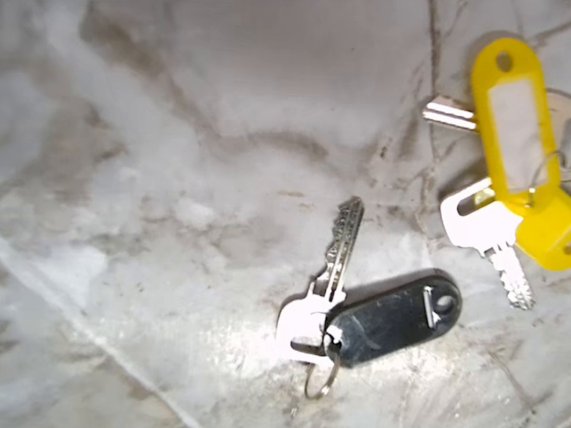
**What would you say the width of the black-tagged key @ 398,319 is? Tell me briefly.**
From the image, the width of the black-tagged key @ 398,319 is estimated at 2.1 centimeters.

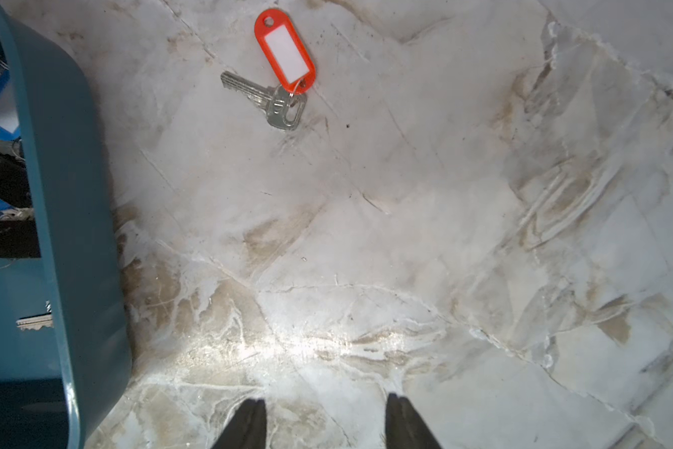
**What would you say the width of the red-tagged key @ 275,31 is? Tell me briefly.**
From the image, the width of the red-tagged key @ 275,31 is estimated at 2.2 centimeters.

